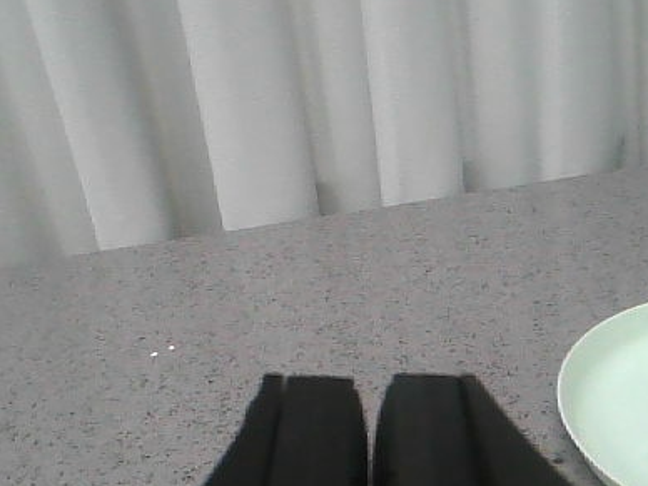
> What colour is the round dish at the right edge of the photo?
Pale green
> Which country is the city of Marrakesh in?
Marrakesh is in Morocco.
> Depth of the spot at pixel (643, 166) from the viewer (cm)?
It's about 67.7 cm away.
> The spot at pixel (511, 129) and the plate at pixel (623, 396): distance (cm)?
Estimated: 33.6 cm.
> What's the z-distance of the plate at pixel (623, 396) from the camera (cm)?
It's roughly 41.0 cm from the lens.
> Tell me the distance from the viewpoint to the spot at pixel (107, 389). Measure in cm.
Maybe 51.0 cm.
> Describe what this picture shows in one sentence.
A dark gripper reaches over a speckled surface with a round dish partly in view on the right and a pale curtain hanging behind.
